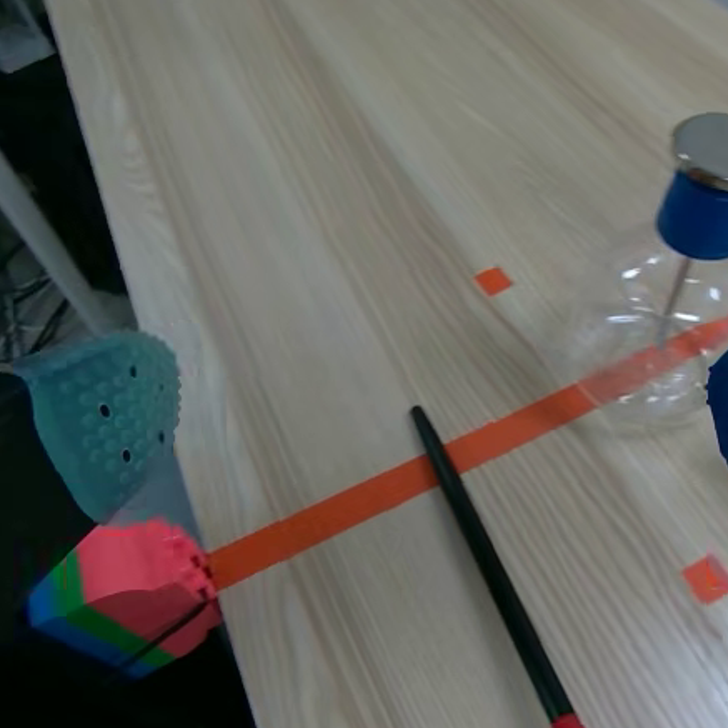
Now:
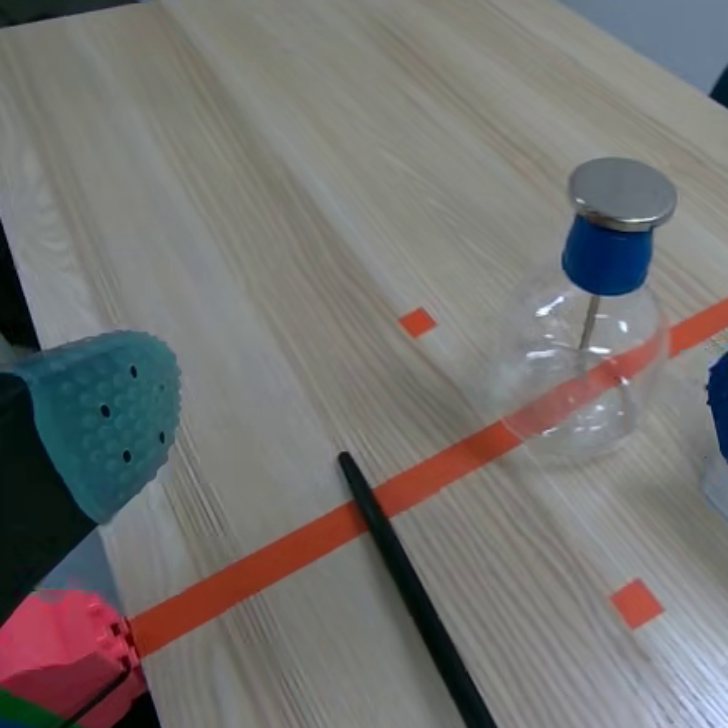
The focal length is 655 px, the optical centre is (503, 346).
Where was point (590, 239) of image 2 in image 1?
[690, 198]
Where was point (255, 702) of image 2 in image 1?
[325, 643]
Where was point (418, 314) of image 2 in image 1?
[495, 272]
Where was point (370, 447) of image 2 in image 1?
[443, 403]
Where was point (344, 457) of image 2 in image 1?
[416, 411]
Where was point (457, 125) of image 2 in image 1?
[539, 82]
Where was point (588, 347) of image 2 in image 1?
[674, 313]
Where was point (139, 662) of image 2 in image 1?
[216, 594]
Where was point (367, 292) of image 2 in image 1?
[444, 248]
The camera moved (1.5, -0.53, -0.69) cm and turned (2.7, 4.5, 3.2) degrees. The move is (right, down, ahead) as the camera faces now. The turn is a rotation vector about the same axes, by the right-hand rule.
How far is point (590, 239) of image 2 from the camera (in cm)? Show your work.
Same point in image 1: (690, 198)
Lens distortion: small
With the camera's turn undone = (690, 198) rotated by (-2.7, -4.5, -3.2) degrees = (627, 224)
Shift in x = 627 - 590 = 37 px
Pixels from centre = 627 - 503 = 124 px
Depth = (focal length * move right - pixels from centre * move ahead) / shift = (655 * 1.5 - 124 * (-0.69)) / 37 = (982.5 - (-85.56)) / 37 = 1068.06 / 37 = 28.9 cm
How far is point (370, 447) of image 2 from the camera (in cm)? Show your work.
Same point in image 1: (443, 403)
Lens distortion: small
With the camera's turn undone = (443, 403) rotated by (-2.7, -4.5, -3.2) degrees = (394, 440)
Shift in x = 394 - 370 = 24 px
Pixels from centre = 394 - 503 = -109 px
Depth = (focal length * move right - pixels from centre * move ahead) / shift = (655 * 1.5 - (-109) * (-0.69)) / 24 = (982.5 - 75.21) / 24 = 907.29 / 24 = 37.8 cm
